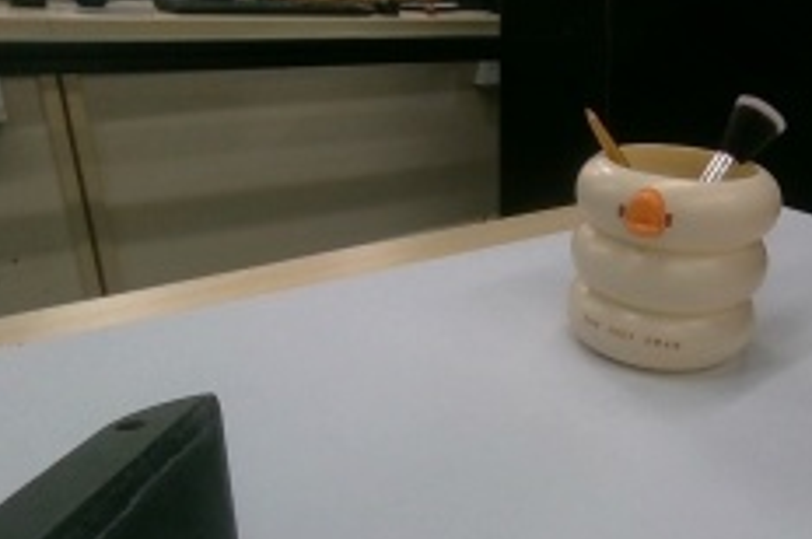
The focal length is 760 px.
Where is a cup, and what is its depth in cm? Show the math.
Pixel: (666, 239)
Endpoints: (571, 247), (765, 268)
Apparent size = √((765 - 571)² + (268 - 247)²) = 195 px
Physical size ≈ 9.8 cm
Depth = focal length × physical size / apparent size = 760 × 9.8 / 195 = 38.2 cm
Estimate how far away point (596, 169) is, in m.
0.375
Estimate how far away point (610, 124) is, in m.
1.565
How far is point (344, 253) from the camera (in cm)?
58.1
